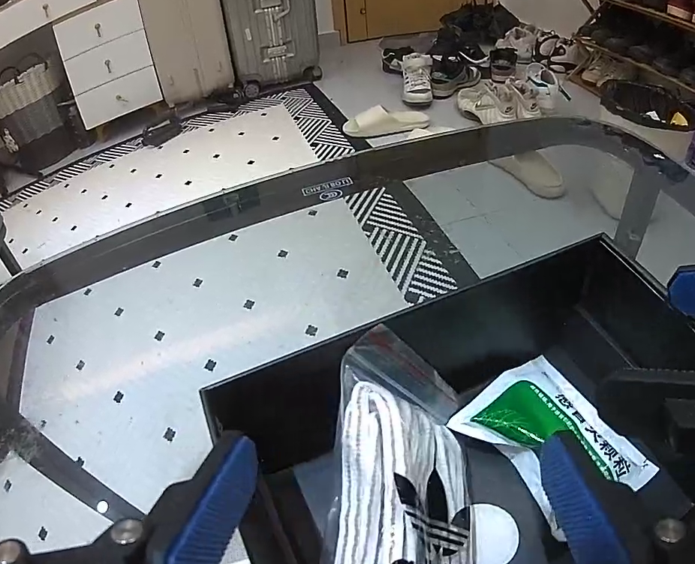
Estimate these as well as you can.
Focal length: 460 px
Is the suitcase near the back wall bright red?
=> No, the suitcase is grey.
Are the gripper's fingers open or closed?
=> Open, fingers wide apart
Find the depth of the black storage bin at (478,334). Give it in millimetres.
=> 181
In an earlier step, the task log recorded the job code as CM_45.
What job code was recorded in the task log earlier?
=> The recorded job code was CM_45.
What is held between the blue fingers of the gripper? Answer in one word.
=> Nothing
